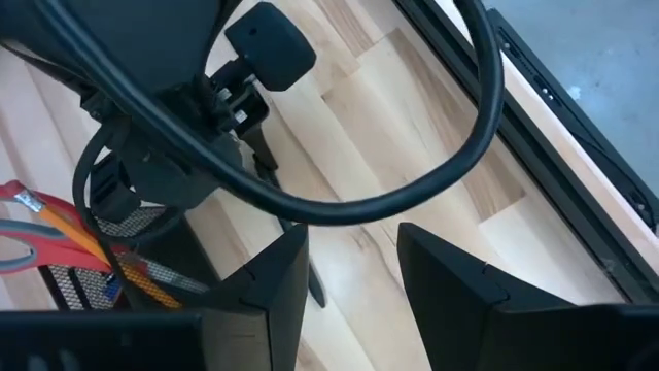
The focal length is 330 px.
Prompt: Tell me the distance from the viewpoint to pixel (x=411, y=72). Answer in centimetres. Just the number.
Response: 28.3

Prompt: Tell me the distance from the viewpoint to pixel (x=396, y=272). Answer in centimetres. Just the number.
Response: 27.4

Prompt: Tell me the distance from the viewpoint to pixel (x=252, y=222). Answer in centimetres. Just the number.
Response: 30.6

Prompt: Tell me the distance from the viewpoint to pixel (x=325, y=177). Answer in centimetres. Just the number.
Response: 29.3

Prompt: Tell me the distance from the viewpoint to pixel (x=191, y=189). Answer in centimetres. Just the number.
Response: 19.1

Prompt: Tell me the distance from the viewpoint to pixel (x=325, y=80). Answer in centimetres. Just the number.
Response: 30.0

